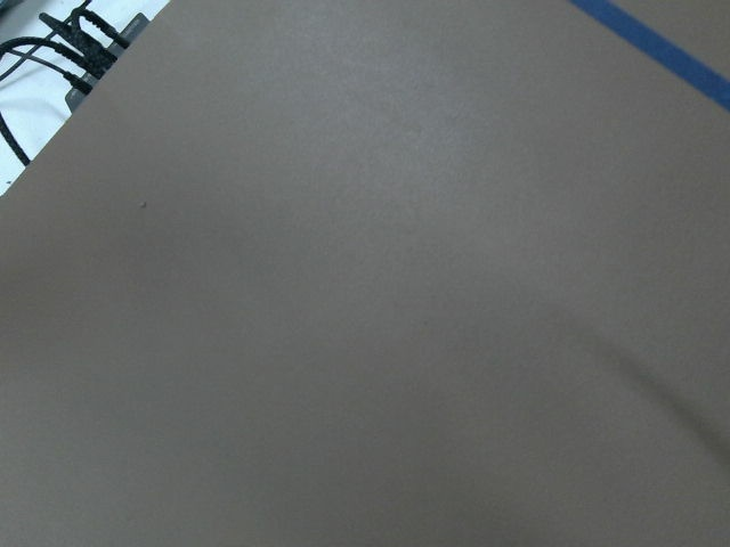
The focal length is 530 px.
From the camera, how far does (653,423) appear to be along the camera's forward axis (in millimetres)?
202

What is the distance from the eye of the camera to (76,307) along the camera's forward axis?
0.282 meters

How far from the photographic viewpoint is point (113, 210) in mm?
287

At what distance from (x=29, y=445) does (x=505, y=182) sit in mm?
275

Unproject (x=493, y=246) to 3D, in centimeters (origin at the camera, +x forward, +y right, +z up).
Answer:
(23.0, 5.5, 1.1)

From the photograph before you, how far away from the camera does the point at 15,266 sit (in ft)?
0.979

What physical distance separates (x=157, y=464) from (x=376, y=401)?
0.373 feet

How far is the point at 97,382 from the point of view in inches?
10.68

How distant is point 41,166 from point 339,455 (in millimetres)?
238

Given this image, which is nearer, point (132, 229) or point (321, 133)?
point (321, 133)

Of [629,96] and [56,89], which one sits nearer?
[629,96]

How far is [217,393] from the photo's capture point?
25.3 cm

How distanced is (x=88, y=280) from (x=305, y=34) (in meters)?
0.174

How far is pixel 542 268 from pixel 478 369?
5.1 cm

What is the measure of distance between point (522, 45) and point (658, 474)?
18.9cm

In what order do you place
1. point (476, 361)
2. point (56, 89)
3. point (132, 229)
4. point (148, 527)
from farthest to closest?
point (56, 89) → point (132, 229) → point (148, 527) → point (476, 361)

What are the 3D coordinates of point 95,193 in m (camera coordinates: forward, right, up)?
(0.292, -0.150, 0.044)

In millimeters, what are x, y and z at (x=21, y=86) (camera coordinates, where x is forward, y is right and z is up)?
(455, -299, 161)

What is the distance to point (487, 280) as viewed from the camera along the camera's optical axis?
0.748 feet

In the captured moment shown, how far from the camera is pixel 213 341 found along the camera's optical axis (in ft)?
0.846

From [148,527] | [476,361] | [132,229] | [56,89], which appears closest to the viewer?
[476,361]

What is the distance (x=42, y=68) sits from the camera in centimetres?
44.6

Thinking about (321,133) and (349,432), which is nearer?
(349,432)
